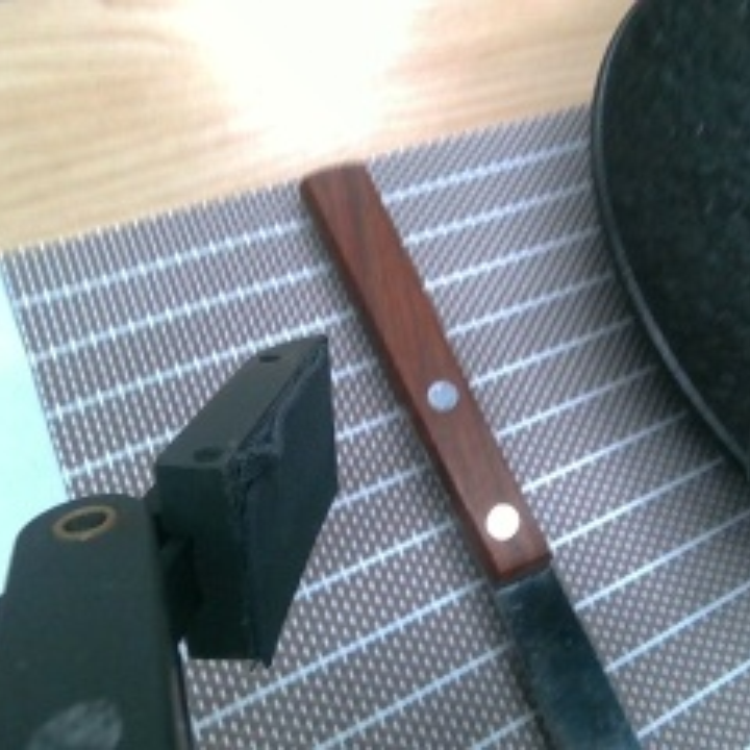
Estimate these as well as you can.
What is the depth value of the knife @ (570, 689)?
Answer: Approx. 12.2 cm.
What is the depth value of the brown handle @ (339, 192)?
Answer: Approx. 15.1 cm.
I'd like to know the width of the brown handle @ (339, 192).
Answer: Approx. 1.4 cm.
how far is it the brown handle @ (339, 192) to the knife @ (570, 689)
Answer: Approx. 11.2 cm.
